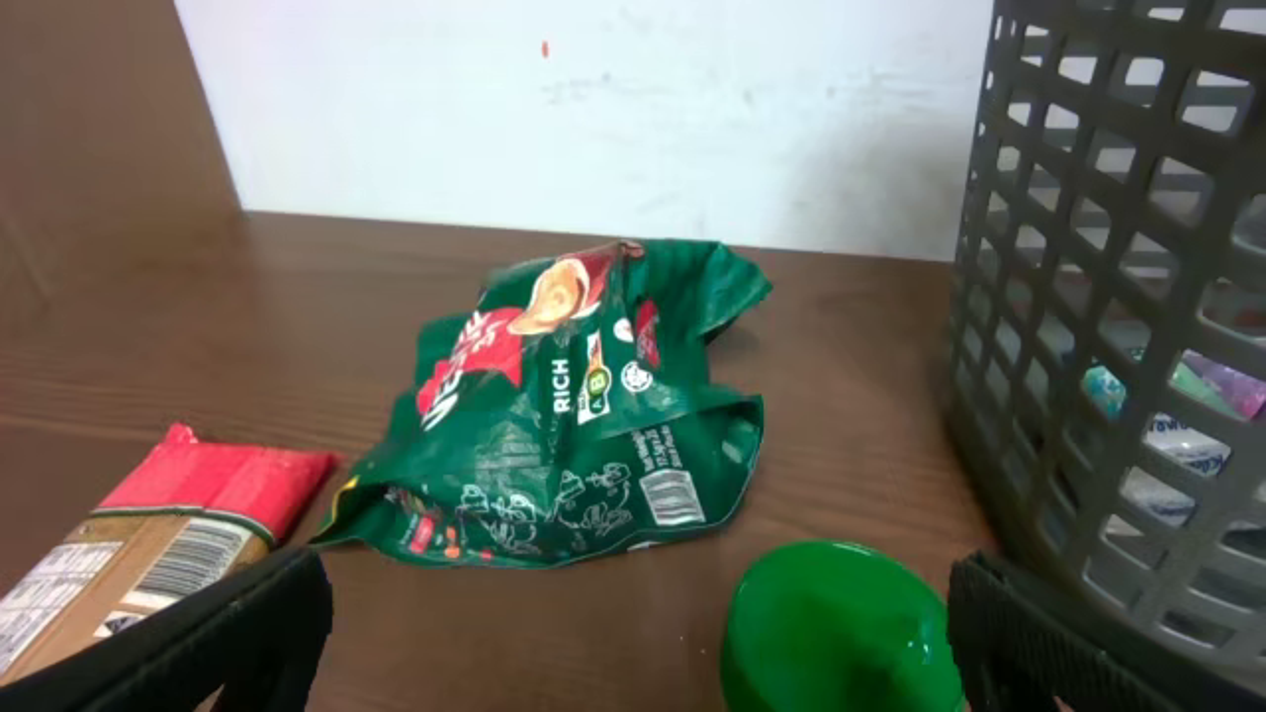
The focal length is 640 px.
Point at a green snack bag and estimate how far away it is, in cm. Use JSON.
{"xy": [564, 453], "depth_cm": 27.2}
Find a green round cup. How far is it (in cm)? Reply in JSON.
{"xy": [837, 645], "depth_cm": 18.0}
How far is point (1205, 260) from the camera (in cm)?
17.1
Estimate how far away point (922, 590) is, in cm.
19.3
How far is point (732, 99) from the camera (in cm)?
54.5
